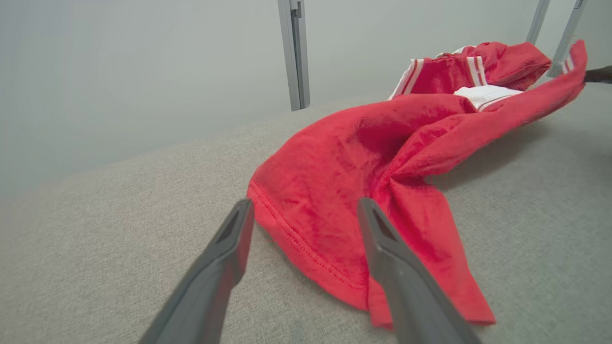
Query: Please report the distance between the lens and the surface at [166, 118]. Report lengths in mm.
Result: 611 mm
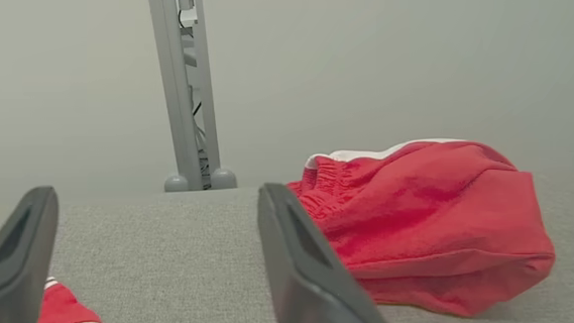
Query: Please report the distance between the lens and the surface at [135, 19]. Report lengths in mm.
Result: 629 mm
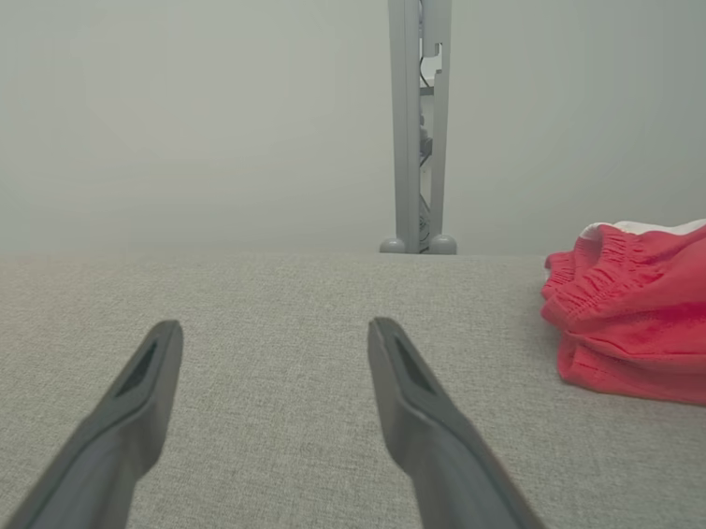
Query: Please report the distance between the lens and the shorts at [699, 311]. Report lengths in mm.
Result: 251 mm
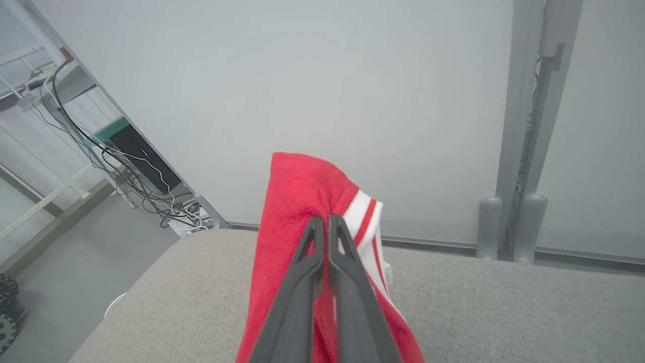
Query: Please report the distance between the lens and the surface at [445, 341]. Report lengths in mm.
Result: 254 mm
